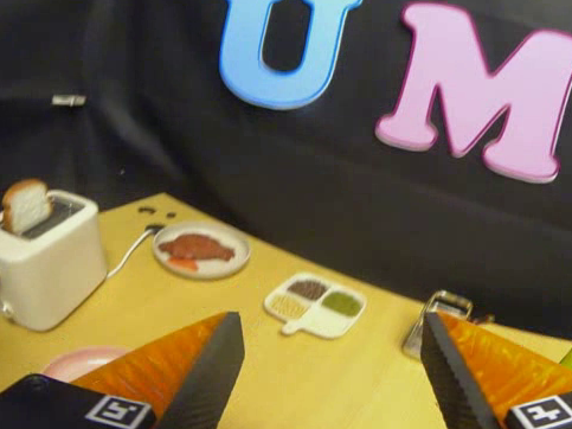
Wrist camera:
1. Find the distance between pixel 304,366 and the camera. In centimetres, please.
~53.4 centimetres
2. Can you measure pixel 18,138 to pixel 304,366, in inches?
~39.2 inches
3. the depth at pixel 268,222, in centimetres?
~90.7 centimetres
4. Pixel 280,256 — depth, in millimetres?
~811 millimetres
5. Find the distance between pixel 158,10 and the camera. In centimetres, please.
~86.5 centimetres
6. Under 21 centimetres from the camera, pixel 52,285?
Nope
